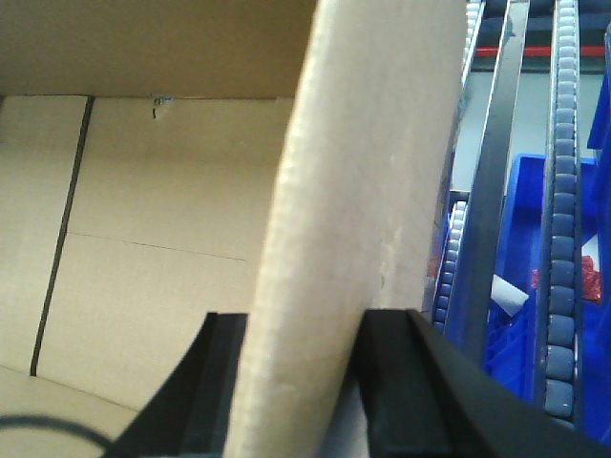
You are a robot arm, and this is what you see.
1. What depth does the camera see pixel 372,297 at?
[A] 168 mm
[B] 83 mm
[C] 118 mm
[D] 240 mm
C
2. Depth of pixel 195,86 from the viewer?
[A] 699 mm
[B] 194 mm
[C] 368 mm
[D] 1325 mm
C
3. Compare the depth of pixel 331,240 and pixel 260,167; which is closer to the camera?
[A] pixel 331,240
[B] pixel 260,167
A
4. Can you measure pixel 372,297 to pixel 452,320?
[A] 353 mm
[B] 199 mm
[C] 113 mm
A
